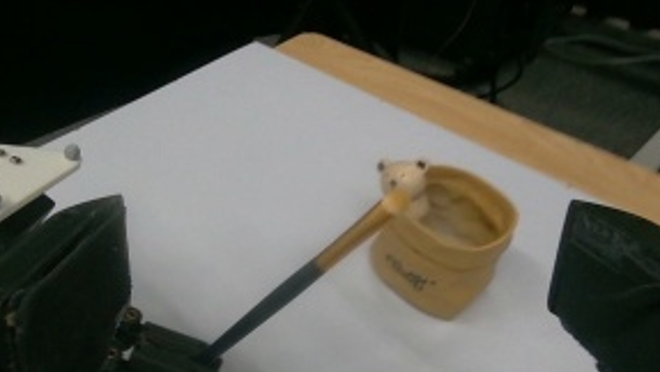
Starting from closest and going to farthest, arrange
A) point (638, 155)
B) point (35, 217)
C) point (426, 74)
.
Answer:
point (35, 217)
point (638, 155)
point (426, 74)

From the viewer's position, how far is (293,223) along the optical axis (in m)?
0.41

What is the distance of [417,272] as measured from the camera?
0.32m

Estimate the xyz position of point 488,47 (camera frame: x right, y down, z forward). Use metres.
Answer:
(0.495, -0.436, 1.626)

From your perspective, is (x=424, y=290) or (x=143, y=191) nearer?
(x=424, y=290)

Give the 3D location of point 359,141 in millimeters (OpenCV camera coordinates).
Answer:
(28, -43, 488)

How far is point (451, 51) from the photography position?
1677 millimetres

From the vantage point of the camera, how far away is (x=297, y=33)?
1560mm

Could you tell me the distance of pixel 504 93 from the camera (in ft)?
5.52

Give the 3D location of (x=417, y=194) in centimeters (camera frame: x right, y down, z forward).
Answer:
(5.2, 0.5, 30.6)

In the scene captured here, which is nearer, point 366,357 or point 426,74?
point 366,357

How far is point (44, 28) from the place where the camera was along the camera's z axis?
0.98 meters

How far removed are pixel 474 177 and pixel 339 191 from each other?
0.13m

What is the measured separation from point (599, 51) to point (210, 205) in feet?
6.14

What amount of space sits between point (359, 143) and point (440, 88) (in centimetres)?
16.4

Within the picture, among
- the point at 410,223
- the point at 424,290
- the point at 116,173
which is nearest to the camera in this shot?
the point at 410,223

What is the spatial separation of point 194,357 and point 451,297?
17.4 centimetres

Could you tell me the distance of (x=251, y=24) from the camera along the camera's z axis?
146.9 cm

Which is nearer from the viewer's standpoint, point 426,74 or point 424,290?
point 424,290

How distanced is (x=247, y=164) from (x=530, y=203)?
0.809 feet

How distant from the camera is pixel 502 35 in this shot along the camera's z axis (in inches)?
65.55

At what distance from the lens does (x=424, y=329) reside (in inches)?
13.34

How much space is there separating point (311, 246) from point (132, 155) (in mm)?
206
